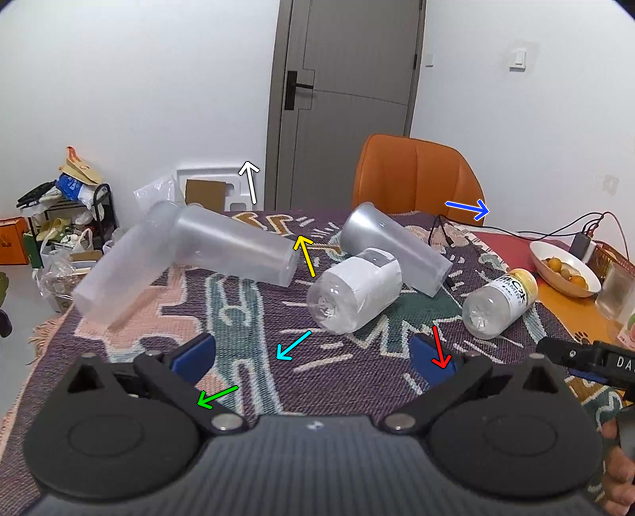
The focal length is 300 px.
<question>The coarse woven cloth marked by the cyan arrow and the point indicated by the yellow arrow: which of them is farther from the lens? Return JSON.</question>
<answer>{"answer": "point indicated by the yellow arrow"}</answer>
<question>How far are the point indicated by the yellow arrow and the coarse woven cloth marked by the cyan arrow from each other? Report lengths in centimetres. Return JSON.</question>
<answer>{"answer_cm": 22.9}</answer>
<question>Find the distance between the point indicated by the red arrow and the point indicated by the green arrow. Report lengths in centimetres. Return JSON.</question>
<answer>{"answer_cm": 8.7}</answer>
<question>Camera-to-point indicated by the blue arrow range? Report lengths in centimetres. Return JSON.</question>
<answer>{"answer_cm": 106.9}</answer>
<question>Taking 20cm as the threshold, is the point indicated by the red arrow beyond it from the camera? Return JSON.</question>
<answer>{"answer": false}</answer>
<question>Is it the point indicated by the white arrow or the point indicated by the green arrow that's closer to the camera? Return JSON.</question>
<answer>{"answer": "point indicated by the green arrow"}</answer>
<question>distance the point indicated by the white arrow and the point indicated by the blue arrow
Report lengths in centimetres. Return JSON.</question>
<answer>{"answer_cm": 124.6}</answer>
